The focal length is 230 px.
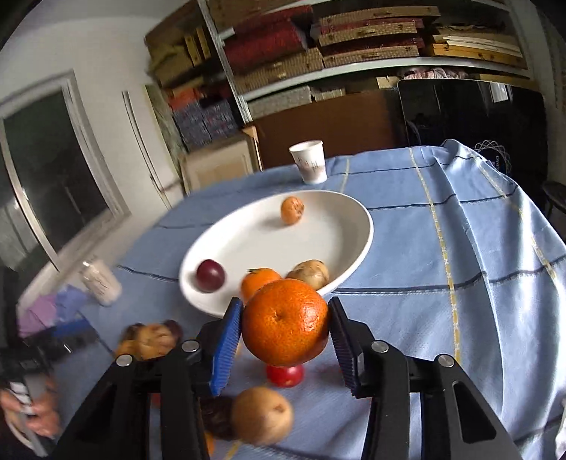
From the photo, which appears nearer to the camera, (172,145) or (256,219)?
(256,219)

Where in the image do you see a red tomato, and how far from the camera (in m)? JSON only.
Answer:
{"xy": [285, 375], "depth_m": 0.147}

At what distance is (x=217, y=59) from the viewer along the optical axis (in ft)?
4.100

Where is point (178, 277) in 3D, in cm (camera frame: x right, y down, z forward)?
(-17.3, 7.7, 35.0)

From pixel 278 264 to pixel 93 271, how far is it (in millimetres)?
352

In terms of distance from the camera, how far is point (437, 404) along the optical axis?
0.138ft

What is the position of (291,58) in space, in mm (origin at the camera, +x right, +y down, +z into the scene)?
(44, -951, 1020)

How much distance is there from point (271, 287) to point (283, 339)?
2.7 centimetres

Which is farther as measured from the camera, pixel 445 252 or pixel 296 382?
pixel 445 252

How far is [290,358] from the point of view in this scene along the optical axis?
3.77 inches

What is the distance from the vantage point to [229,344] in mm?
83

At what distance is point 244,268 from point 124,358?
25.0 centimetres

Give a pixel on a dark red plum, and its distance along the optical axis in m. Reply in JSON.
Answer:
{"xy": [210, 276], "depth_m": 0.261}

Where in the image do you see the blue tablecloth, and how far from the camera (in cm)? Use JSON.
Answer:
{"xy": [454, 251], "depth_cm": 21.0}

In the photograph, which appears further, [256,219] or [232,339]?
[256,219]

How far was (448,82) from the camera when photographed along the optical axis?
28.71 inches

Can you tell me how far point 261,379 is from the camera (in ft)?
0.554

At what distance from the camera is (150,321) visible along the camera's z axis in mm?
274

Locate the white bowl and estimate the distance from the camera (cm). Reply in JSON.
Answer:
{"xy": [364, 221], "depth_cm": 26.8}

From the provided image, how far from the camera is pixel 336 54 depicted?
0.951 meters

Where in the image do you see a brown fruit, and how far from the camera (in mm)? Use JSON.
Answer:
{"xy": [309, 272], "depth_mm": 206}

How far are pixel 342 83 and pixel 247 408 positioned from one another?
144.7 centimetres

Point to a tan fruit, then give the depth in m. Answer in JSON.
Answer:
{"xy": [261, 414], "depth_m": 0.112}
